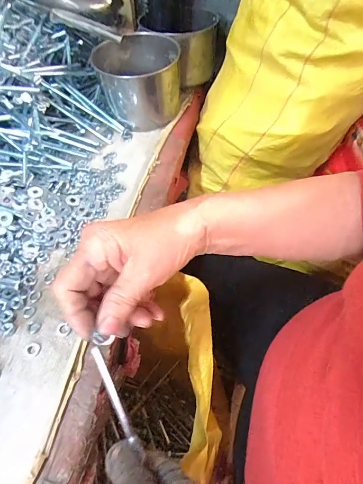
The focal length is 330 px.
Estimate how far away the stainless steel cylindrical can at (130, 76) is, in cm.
53.1
